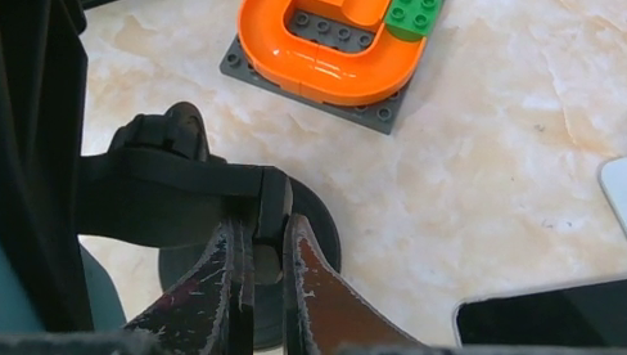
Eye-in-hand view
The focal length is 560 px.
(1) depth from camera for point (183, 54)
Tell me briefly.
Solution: Depth: 401 mm.
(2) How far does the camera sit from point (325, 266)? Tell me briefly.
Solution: Point (325, 266) sits about 107 mm away.
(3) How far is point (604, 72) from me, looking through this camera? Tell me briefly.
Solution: 389 mm.
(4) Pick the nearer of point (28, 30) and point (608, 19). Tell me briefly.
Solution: That's point (28, 30).
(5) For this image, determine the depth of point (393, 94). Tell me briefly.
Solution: Point (393, 94) sits about 374 mm away.
